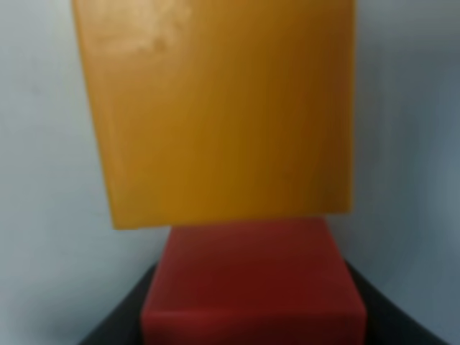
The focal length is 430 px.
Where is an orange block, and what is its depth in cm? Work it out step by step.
Pixel: (221, 98)
Edge pixels: (93, 114), (351, 114)
Size in the image = 351 - 93 = 258 px
Physical size ~ 4.2 cm
Depth = focal length * physical size / size in the image = 430 * 4.2 / 258 = 7.0 cm
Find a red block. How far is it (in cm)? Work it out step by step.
Pixel: (266, 283)
Edge pixels: (153, 281), (352, 281)
Size in the image = 352 - 153 = 199 px
Physical size ~ 3.9 cm
Depth = focal length * physical size / size in the image = 430 * 3.9 / 199 = 8.4 cm
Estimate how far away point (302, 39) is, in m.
0.066
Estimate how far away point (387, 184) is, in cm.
10.9
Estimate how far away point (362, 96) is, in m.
0.102
